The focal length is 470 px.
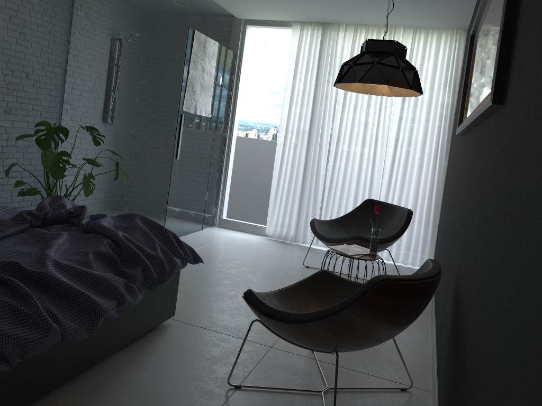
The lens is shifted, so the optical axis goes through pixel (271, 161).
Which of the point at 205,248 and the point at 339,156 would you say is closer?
the point at 205,248

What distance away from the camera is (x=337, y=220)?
14.8 feet

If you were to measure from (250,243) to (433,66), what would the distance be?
2.66m

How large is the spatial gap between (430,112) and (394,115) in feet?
1.17

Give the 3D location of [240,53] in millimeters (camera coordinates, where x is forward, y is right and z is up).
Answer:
(5580, -363, 1287)

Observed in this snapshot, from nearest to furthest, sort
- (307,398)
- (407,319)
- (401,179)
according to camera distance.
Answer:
(407,319) → (307,398) → (401,179)

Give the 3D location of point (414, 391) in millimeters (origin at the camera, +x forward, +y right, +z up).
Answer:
(2311, 708, -1139)

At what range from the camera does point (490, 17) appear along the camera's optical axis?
217cm

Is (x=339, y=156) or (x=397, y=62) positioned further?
(x=339, y=156)

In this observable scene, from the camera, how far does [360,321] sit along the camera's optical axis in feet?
5.82

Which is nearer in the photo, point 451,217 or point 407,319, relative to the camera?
point 407,319

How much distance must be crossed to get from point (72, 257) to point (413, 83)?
222 cm

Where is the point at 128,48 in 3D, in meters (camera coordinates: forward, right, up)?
(4.67, -1.42, 1.13)

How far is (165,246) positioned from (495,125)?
5.46 ft

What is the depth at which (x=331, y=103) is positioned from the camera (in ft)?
16.9

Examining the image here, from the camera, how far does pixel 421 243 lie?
16.0ft

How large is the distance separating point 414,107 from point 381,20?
95 centimetres

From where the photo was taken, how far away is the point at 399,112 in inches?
195

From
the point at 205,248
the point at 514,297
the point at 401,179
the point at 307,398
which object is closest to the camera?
the point at 514,297

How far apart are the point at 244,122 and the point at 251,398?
3881 mm

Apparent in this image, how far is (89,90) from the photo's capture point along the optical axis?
483 cm

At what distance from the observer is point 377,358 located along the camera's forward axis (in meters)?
2.62

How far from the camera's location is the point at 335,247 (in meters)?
3.29
